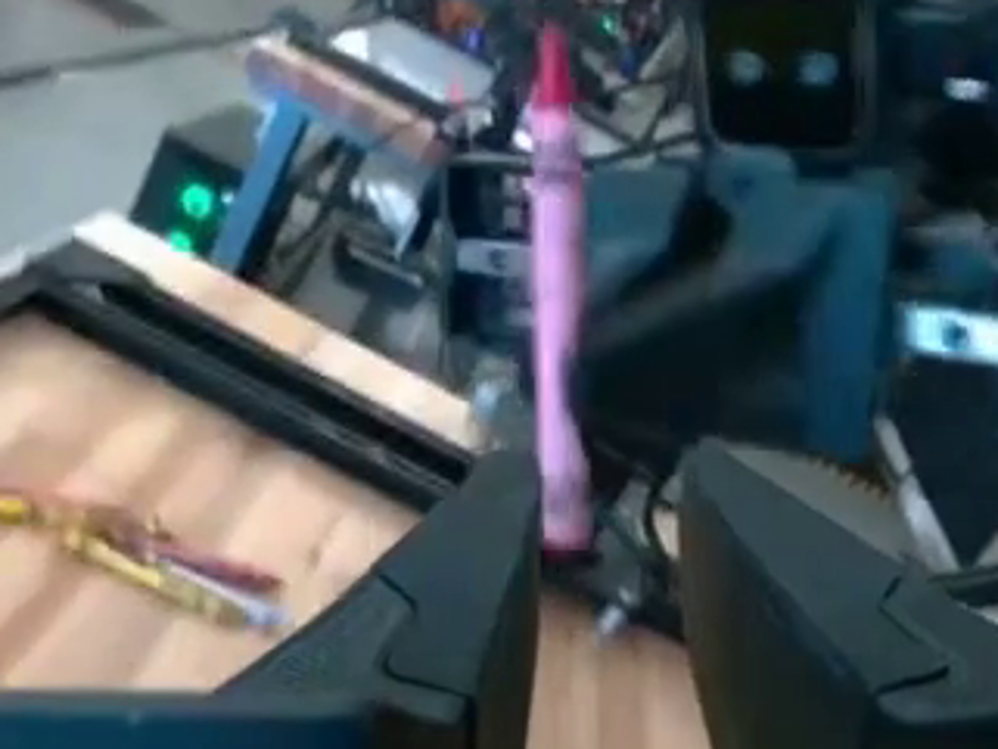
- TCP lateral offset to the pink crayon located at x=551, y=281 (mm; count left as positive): 6
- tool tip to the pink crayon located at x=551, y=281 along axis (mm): 69
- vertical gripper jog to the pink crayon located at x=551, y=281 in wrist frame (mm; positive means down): -3
